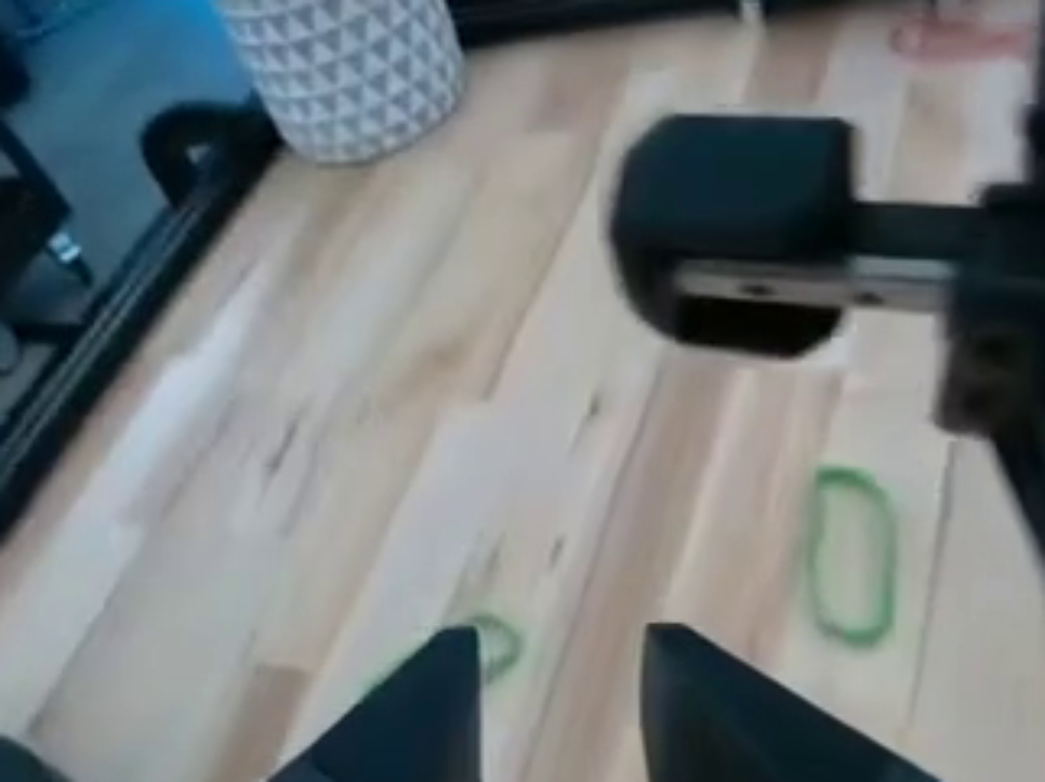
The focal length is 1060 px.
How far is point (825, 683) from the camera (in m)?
0.352
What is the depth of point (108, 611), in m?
0.492
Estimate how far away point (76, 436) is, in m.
0.589
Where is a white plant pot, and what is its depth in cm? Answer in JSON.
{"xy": [342, 24], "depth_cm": 61.1}
